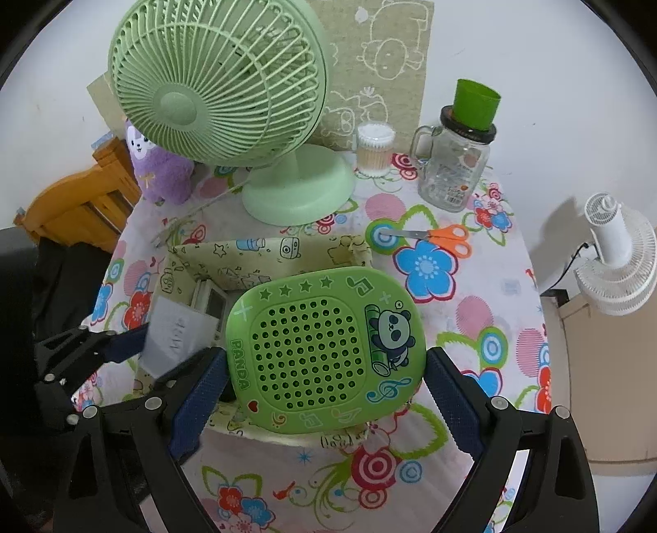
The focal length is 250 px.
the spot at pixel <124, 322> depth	29.2 centimeters.
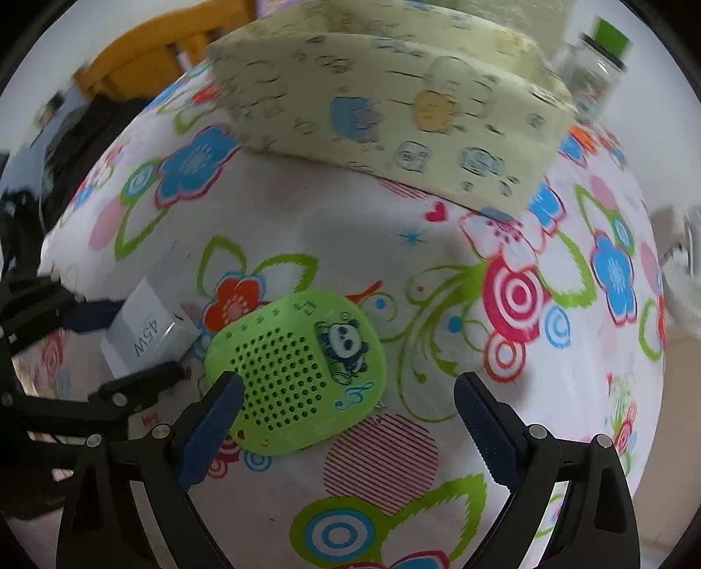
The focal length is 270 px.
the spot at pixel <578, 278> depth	14.3 centimeters.
